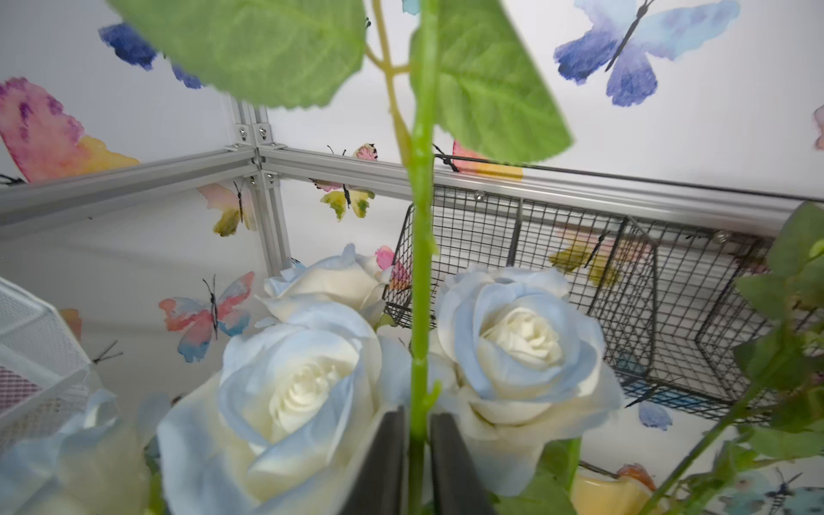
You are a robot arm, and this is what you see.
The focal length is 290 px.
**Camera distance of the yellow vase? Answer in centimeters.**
23.5cm.

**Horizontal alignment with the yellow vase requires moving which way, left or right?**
Right.

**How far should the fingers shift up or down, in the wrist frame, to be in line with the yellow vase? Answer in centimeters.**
17.9cm down.

